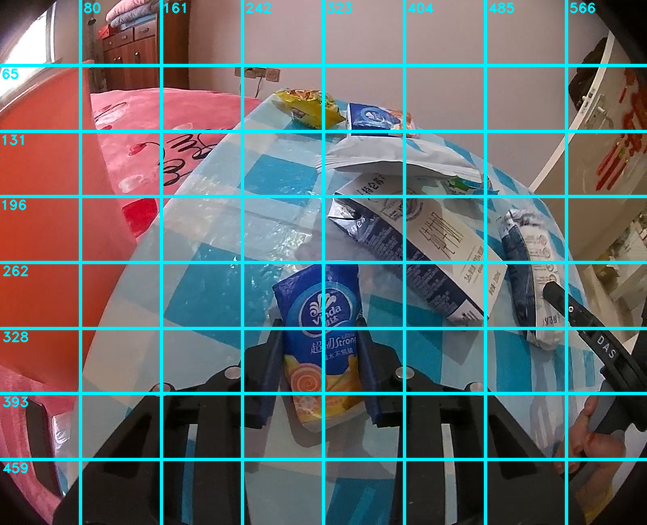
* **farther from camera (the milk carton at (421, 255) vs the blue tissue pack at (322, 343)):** The milk carton.
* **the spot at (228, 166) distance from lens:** 18.9 cm.
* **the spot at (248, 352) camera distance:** 9.2 cm.
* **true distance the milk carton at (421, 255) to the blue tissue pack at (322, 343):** 7.8 cm.
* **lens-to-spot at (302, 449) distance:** 9.6 cm.
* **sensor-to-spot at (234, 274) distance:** 14.0 cm.
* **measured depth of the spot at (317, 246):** 16.4 cm.
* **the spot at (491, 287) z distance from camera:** 13.4 cm.
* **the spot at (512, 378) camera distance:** 13.7 cm.
